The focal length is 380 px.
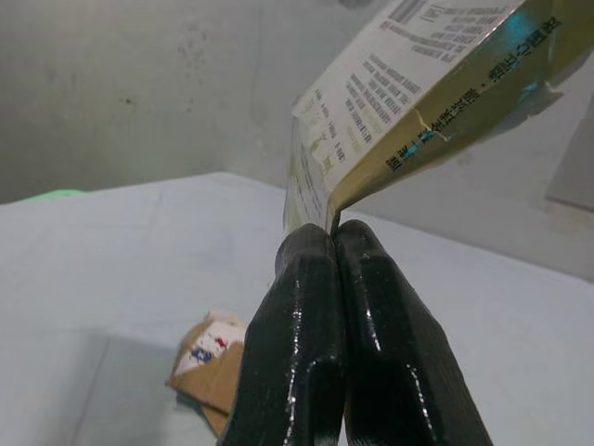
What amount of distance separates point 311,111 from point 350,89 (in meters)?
0.026

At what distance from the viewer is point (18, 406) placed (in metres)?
0.231

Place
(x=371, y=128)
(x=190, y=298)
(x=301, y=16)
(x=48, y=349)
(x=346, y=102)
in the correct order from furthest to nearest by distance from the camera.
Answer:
(x=301, y=16) → (x=190, y=298) → (x=48, y=349) → (x=346, y=102) → (x=371, y=128)

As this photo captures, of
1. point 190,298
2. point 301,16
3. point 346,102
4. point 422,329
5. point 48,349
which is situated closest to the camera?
point 422,329

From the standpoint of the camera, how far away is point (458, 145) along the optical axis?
78 millimetres

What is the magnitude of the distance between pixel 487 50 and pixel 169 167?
0.967 m

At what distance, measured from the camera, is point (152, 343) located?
0.303 meters

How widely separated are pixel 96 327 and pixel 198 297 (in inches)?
3.81

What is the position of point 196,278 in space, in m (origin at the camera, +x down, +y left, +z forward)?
(0.065, 0.111, 0.415)

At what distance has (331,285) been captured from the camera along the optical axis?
6.8cm

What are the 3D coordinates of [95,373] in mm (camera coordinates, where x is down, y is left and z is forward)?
(108, 141, 263)

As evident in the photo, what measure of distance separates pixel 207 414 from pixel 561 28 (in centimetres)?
26.0

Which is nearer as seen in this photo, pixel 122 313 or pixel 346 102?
pixel 346 102

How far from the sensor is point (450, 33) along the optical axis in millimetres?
94

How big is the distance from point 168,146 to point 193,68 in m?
0.201

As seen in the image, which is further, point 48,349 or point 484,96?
point 48,349

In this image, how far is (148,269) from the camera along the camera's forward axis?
413 mm

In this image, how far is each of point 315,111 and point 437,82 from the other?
8.8 centimetres

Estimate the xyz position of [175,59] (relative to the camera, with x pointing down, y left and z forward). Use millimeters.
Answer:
(-382, 290, 899)

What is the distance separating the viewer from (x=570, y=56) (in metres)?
0.067

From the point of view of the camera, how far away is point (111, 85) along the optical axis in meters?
0.987

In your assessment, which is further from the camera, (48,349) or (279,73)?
(279,73)

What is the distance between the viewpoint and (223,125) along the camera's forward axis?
2.908 ft
